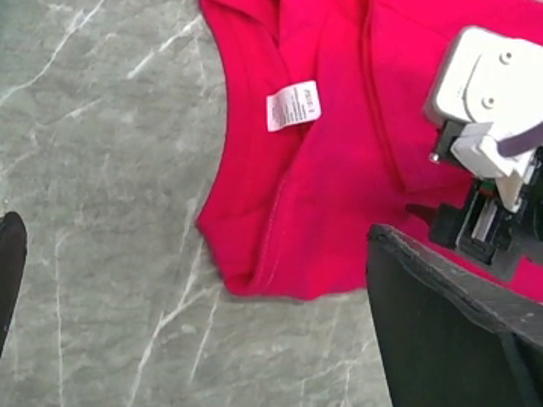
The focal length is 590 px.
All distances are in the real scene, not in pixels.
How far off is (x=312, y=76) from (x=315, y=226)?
106 mm

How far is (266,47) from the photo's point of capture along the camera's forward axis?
398 millimetres

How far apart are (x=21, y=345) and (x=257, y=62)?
0.227 metres

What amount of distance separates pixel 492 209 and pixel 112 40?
236 mm

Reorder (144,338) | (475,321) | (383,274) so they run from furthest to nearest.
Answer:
(144,338)
(383,274)
(475,321)

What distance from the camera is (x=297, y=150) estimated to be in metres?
0.386

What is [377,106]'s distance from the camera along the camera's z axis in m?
0.435

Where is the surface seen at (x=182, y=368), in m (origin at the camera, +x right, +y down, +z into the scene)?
(-0.052, 0.094, 0.344)

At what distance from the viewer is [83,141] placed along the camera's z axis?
33.6 cm

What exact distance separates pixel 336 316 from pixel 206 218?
11.0cm

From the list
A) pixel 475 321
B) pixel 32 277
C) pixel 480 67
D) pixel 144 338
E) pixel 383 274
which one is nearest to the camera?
pixel 475 321

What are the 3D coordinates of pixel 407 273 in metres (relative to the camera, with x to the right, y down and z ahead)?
(0.027, 0.014, 0.122)

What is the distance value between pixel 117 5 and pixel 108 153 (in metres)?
0.097

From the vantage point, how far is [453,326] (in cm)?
9.9

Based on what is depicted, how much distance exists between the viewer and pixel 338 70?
0.424m

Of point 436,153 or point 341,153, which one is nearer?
point 436,153

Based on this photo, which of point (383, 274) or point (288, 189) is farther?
point (288, 189)

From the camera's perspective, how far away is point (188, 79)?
14.72 inches

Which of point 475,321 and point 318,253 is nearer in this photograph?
point 475,321

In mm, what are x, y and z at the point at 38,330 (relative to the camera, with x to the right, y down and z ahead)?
(-124, 68, 309)

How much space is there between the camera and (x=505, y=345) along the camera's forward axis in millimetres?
82

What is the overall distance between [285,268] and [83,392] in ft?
0.444

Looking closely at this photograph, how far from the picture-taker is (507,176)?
0.255 metres
